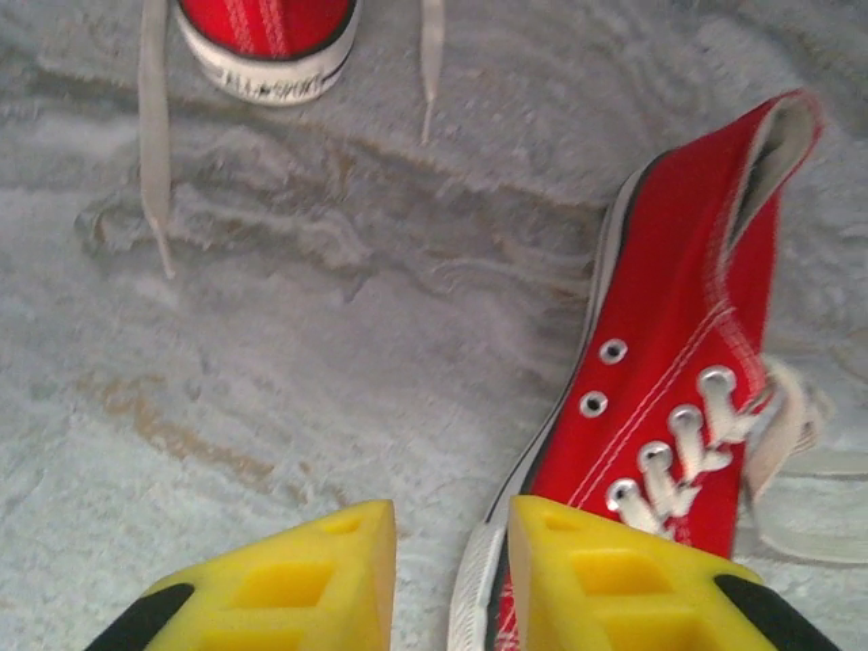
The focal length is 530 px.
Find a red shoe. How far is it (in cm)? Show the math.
Pixel: (275, 53)
Edge pixels: (193, 52), (349, 52)
Size in pixels = 349 − 193 = 156 px
Physical size ≈ 5.7 cm
Distance = focal length × physical size ÷ size in pixels = 530 × 5.7 ÷ 156 = 19.4 cm
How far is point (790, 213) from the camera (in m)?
0.256
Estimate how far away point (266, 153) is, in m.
0.208
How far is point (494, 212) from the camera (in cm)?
22.4
